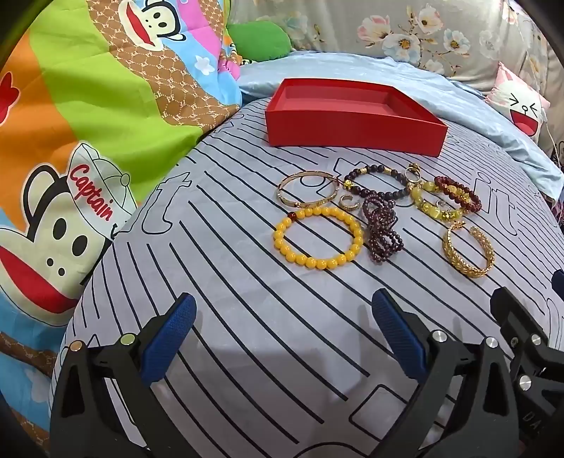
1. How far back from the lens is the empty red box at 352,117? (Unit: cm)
Roughly 21.8 cm from the viewpoint.
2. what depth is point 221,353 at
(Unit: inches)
Looks like 4.4 in.
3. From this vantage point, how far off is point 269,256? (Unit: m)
Depth: 0.156 m.
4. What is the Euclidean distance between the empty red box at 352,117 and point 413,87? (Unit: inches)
Roughly 18.1 in.
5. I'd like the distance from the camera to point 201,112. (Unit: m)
About 0.339 m.
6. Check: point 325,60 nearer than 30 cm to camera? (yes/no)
no
